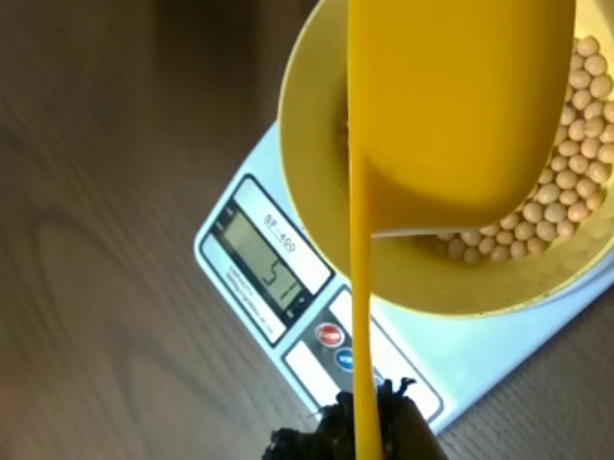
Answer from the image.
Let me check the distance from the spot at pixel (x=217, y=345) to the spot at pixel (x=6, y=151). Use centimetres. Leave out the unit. 21.7
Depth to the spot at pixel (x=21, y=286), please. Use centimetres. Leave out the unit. 41.9
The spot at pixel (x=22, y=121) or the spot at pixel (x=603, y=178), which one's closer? spot at pixel (x=603, y=178)
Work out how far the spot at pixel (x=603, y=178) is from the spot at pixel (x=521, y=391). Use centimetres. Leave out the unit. 10.3
